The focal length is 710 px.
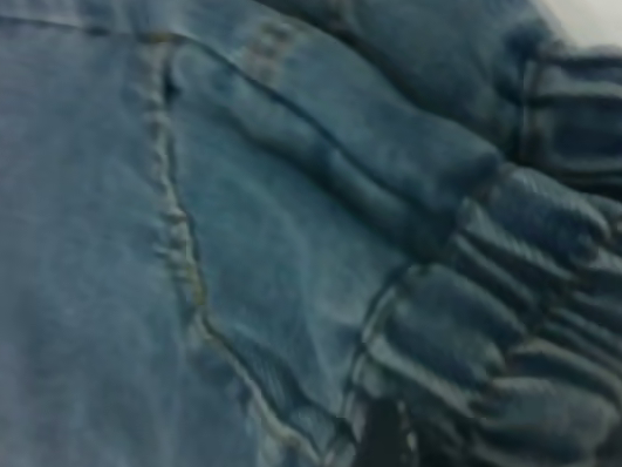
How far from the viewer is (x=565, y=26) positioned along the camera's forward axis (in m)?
0.164

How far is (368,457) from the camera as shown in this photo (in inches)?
4.04

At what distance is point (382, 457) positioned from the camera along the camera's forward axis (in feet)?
0.335

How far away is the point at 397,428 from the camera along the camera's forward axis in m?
0.111

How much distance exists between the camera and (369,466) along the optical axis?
10.0 cm
